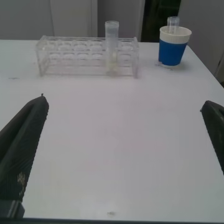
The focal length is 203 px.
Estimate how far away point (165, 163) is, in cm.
30.0
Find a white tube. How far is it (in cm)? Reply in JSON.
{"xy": [112, 46], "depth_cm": 47.1}
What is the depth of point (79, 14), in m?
1.108
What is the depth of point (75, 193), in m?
0.262
